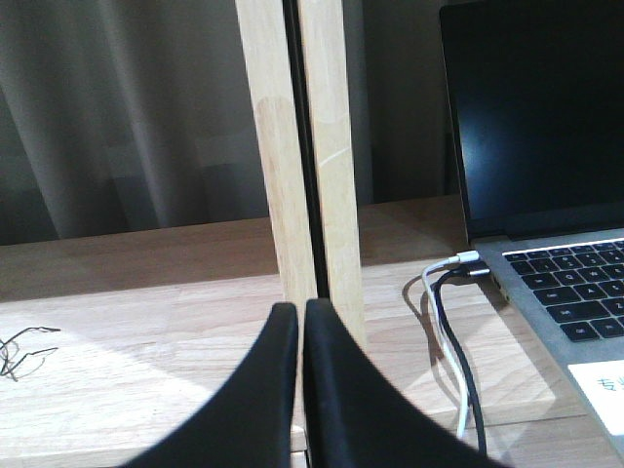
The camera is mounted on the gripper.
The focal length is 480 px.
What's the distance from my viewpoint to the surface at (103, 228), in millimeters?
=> About 657 mm.
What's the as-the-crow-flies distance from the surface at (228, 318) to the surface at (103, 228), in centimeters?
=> About 33 cm.
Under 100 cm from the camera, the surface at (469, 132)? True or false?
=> True.
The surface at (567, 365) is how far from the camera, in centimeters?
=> About 30 cm.
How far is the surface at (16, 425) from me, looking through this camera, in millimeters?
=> About 325 mm.
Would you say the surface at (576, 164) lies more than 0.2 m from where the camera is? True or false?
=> True.
